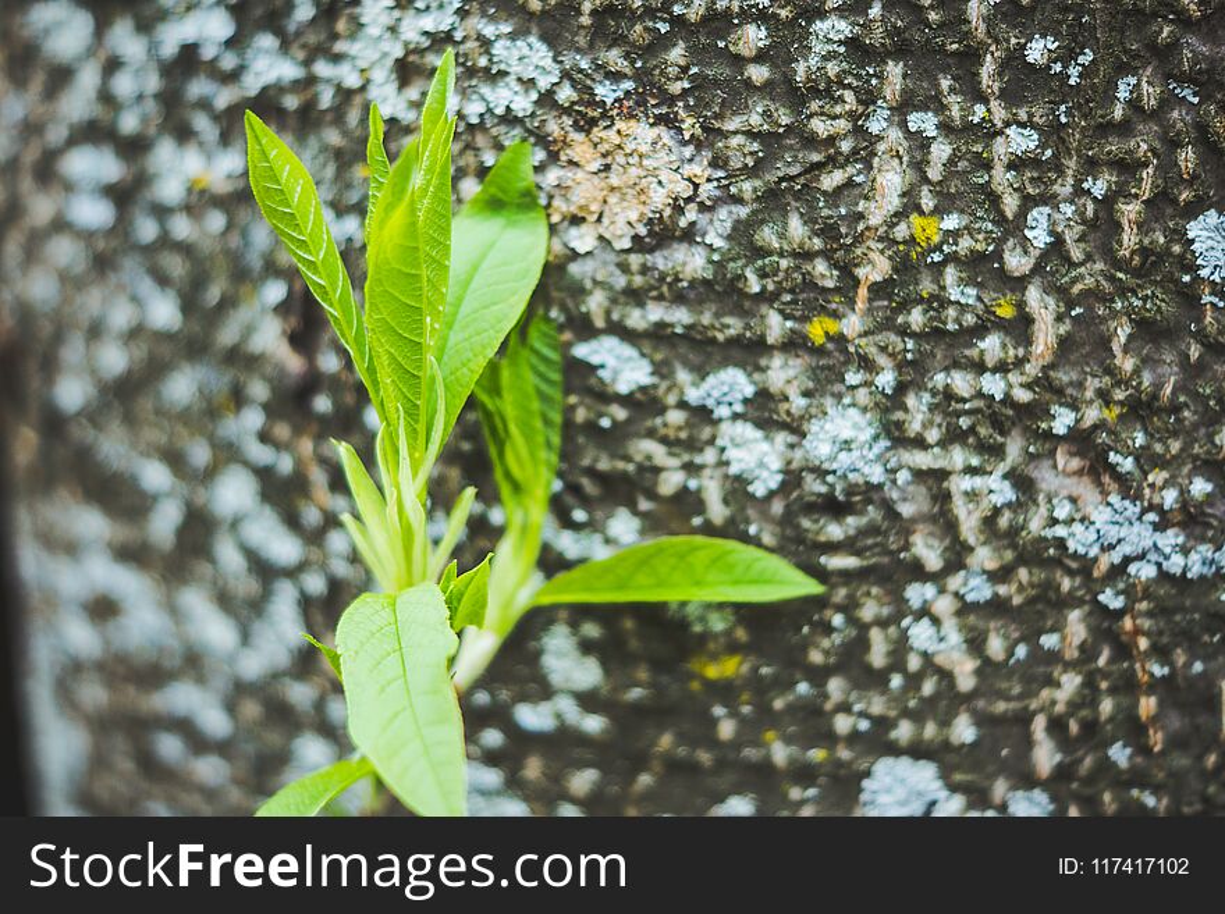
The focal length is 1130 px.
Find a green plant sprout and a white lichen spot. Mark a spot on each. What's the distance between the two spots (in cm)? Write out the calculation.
Green plant sprout: at (419, 408), depth ≈ 14.5 cm
White lichen spot: at (906, 789), depth ≈ 18.1 cm
Gap across the image ≈ 9.3 cm
Depth gap = 18.1 − 14.5 = 3.6 cm
Straight-line distance = √(gap across the image² + depth gap²) = √(9.3² + 3.6²) = 10.0 cm
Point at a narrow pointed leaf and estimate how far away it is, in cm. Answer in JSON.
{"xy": [414, 265], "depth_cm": 13.7}
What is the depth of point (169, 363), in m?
0.208
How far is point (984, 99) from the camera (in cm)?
15.8
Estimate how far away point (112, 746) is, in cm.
23.9
